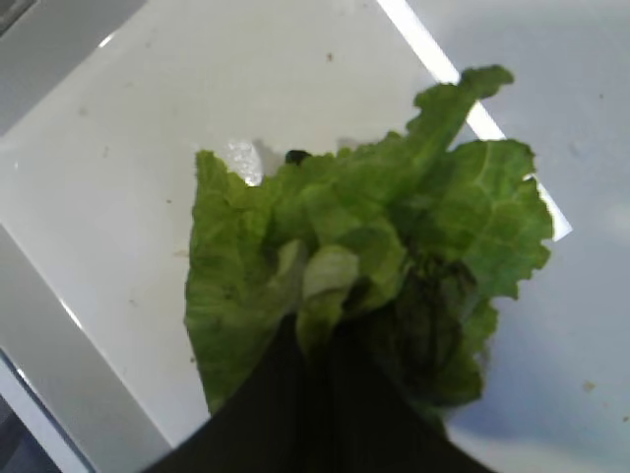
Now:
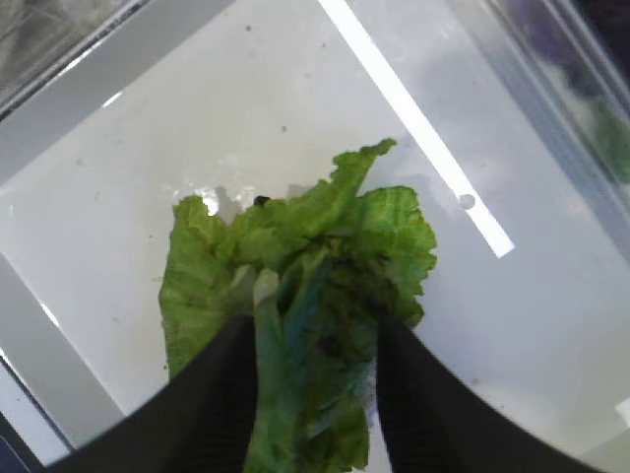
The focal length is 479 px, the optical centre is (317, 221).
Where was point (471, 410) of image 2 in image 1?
on the gripper
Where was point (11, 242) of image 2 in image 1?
[10, 212]
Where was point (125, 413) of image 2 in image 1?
[148, 412]
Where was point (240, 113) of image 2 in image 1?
[273, 41]
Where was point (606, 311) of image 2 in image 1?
out of view
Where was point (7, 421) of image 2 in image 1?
[18, 418]
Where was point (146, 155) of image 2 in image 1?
[159, 100]
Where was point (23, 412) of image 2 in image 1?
[34, 409]
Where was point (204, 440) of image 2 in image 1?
on the gripper
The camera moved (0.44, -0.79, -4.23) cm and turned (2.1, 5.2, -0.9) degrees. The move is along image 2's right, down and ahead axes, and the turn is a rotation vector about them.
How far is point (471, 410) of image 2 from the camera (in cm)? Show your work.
Match in image 1: it moves with the camera, so can't triangulate
Estimated depth ~ 7.8 cm
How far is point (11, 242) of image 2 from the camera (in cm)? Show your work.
Match in image 1: (10, 212)
Lens distortion: small
Without the rotation = (10, 212) rotated by (-2.1, -5.2, 0.9) degrees = (-55, 224)
Shift in x = -55 - 11 = -66 px
Pixels from centre = -55 - 317 = -372 px
Depth = (focal length * move right - pixels from centre * move ahead) / shift = (479 * 0.44 - (-372) * (-4.23)) / (-66) = (210.76 - 1573.56) / (-66) = -1362.8 / (-66) = 20.6 cm
